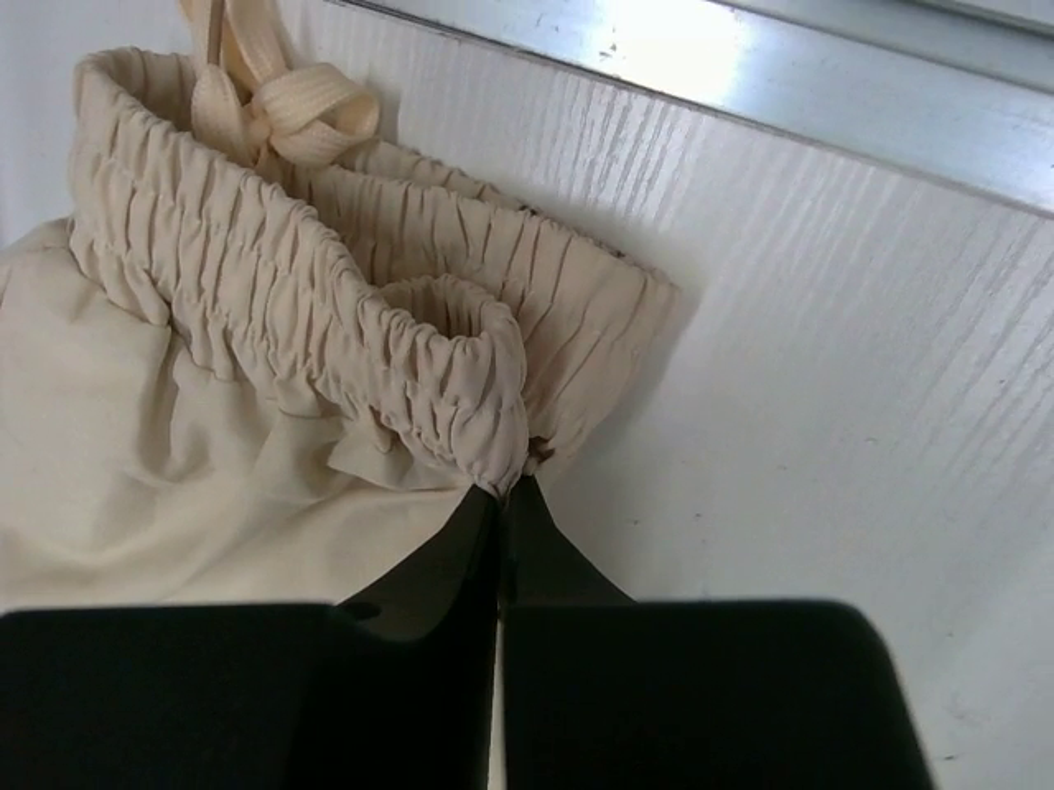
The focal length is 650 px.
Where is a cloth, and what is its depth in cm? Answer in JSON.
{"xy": [265, 371], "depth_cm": 15.3}
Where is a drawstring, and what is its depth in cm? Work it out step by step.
Location: (308, 114)
Edge pixels: (195, 87), (344, 75)
Span in the image = sqrt((344 - 195)^2 + (87 - 75)^2) = 149 px
Real span ≈ 3.5 cm
Distance = focal length * real span / span in the image = 650 * 3.5 / 149 = 15.3 cm
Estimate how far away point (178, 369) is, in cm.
16.4
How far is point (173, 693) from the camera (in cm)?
3.1
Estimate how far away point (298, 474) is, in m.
0.159
